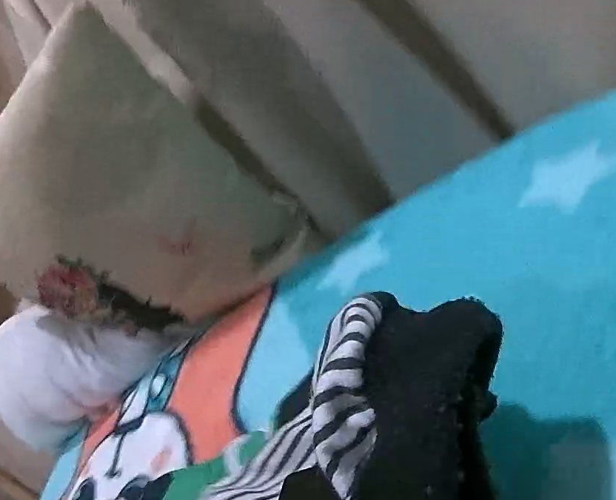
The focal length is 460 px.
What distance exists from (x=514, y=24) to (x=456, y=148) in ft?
0.337

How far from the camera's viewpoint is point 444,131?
0.307 m

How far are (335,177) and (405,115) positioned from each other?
0.260 ft

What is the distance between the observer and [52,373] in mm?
485

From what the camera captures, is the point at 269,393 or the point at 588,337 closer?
the point at 588,337

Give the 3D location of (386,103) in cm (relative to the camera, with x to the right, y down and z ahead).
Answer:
(5.2, -10.4, 30.2)

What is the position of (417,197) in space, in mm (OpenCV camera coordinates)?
(74, -37, 306)

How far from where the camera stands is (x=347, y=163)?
35.4cm

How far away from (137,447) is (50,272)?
0.178 m

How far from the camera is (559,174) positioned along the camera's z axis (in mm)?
212

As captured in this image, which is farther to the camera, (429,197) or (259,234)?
(259,234)

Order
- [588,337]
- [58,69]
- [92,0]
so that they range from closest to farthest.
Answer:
[588,337] → [58,69] → [92,0]

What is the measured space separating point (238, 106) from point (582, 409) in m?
0.289

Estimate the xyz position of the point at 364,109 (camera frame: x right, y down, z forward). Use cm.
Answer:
(3.7, -10.1, 30.9)

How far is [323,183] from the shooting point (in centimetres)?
36.1

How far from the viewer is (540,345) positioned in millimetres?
150

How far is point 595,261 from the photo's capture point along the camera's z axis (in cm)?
15.7

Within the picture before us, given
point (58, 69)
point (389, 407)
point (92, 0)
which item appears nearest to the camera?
point (389, 407)

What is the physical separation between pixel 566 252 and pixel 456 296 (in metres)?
0.057

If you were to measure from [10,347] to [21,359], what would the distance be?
34mm

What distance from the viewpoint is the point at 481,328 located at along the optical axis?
0.330 feet

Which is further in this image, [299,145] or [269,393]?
[299,145]

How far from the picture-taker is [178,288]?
37.9 centimetres
